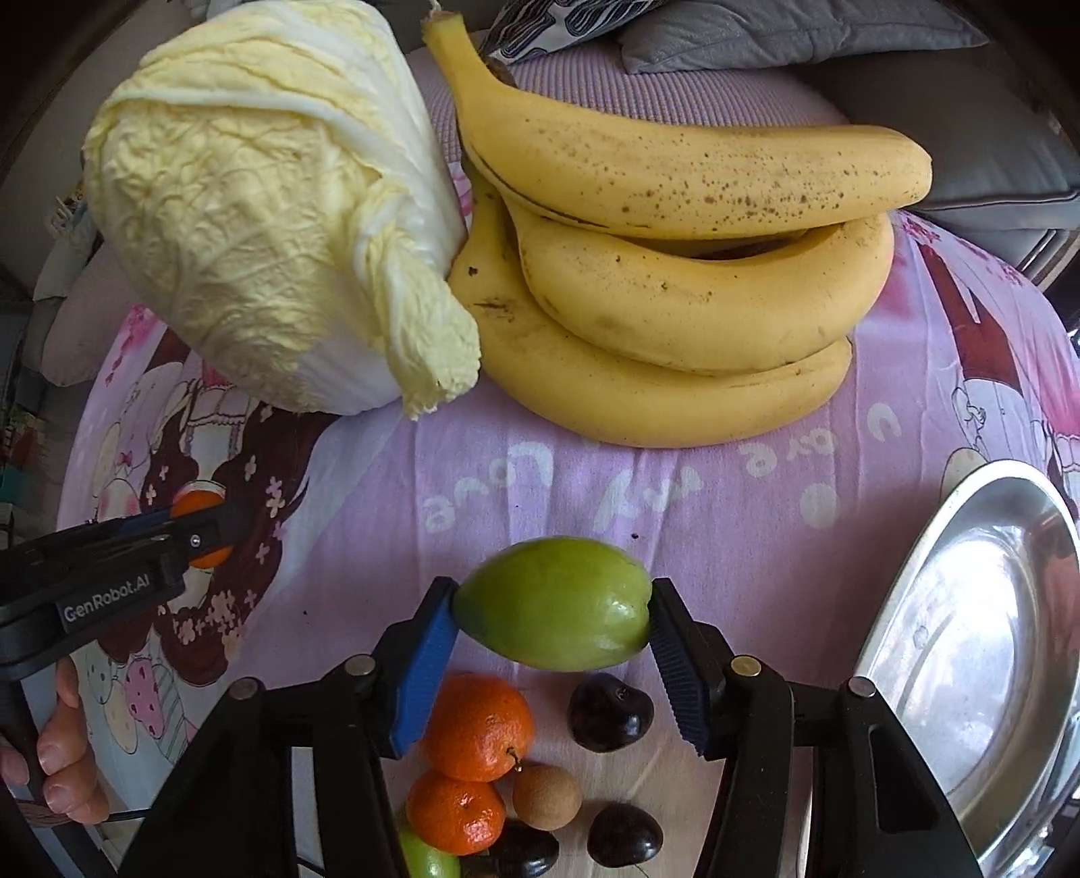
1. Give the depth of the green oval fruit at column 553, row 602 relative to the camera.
Seen from the camera, the green oval fruit at column 553, row 602 lies at a depth of 9.6 cm.
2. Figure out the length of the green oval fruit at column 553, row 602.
In real life, the green oval fruit at column 553, row 602 is about 5.1 cm long.
